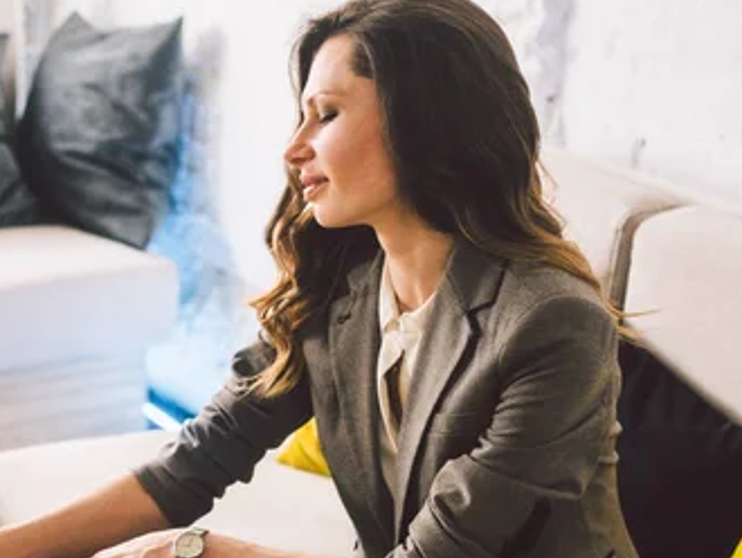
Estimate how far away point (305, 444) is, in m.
2.60
